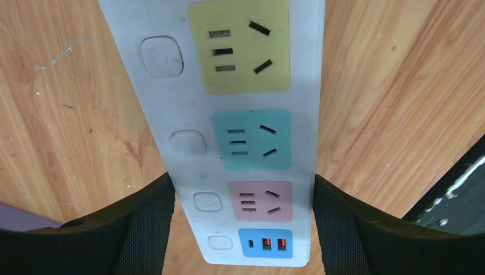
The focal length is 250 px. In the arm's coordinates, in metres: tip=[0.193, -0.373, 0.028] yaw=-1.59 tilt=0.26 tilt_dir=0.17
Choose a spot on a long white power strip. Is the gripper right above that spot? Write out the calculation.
Long white power strip: pixel (221, 57)
Where the gripper would land: (245, 170)
Error right in the image ≈ -0.005 m
Error up in the image ≈ 0.077 m
Image right, in the arm's axes = (cos(yaw), sin(yaw)) = (cos(-1.59), sin(-1.59)) = (-0.019, -1.000)
Image up, in the arm's axes = (-sin(yaw), cos(yaw)) = (1.000, -0.019)
Move = error right × image right + error up × image up = -0.005 × (-0.019, -1.000) + 0.077 × (1.000, -0.019) = (0.077, 0.004) m
Target = tip + move = (0.193, -0.373) + (0.077, 0.004) = (0.270, -0.369) m
Length of the move = √(0.077² + 0.004²) = 0.077 m
Lined up (within 0.02 m)? 0.077 ≥ 0.02, so no
